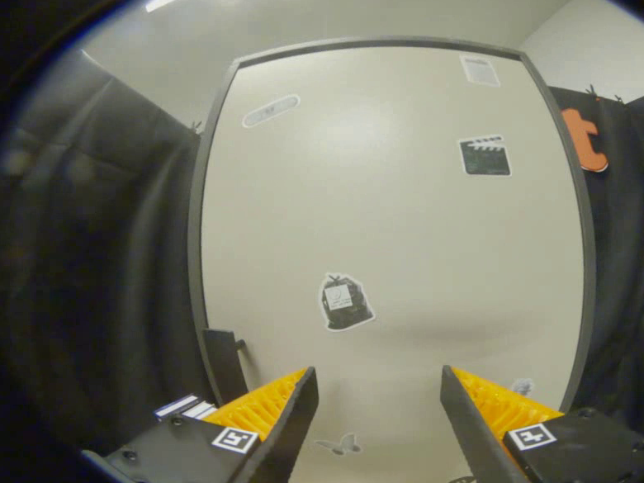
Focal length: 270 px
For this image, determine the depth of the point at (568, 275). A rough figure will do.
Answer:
0.15 meters
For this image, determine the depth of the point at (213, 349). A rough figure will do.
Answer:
0.19 meters
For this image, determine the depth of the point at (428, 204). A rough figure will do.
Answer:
0.18 meters
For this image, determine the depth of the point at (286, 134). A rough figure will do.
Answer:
0.22 meters
